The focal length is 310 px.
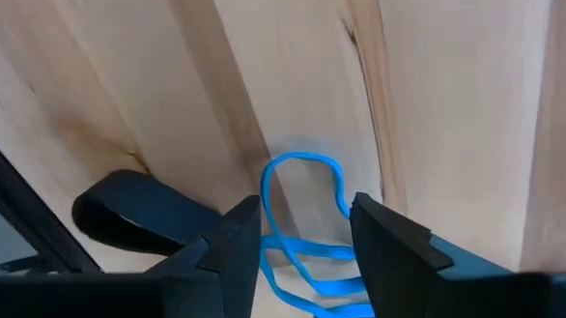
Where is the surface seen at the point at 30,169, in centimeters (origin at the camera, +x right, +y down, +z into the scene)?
(-9.3, 0.4, 11.3)

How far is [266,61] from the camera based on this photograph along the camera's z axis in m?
0.091

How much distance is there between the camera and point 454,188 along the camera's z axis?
0.114m

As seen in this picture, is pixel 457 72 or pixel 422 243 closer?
pixel 422 243

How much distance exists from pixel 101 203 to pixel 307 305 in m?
0.094

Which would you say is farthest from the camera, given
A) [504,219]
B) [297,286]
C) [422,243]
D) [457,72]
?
[297,286]

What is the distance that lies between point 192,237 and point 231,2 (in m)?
0.076

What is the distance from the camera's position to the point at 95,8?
3.31 inches

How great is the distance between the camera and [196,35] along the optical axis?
3.44 inches

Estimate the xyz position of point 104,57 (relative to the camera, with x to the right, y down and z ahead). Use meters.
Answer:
(-0.053, -0.030, 0.091)

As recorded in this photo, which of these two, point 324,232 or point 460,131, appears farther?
point 324,232

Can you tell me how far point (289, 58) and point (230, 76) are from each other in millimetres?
18

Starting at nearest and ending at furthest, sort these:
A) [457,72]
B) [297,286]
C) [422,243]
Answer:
[422,243], [457,72], [297,286]

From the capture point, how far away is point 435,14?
83 mm

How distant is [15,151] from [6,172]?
0.44 inches

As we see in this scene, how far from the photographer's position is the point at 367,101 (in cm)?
9.7

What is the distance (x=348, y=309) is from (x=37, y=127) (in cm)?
14.4

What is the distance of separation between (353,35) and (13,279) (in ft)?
0.284

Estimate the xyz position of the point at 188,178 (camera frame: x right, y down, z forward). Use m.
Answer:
(-0.034, 0.007, 0.114)

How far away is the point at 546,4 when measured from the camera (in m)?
0.082

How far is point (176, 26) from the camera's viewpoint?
0.086m

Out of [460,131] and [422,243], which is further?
[460,131]

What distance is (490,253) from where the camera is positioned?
13.0 cm
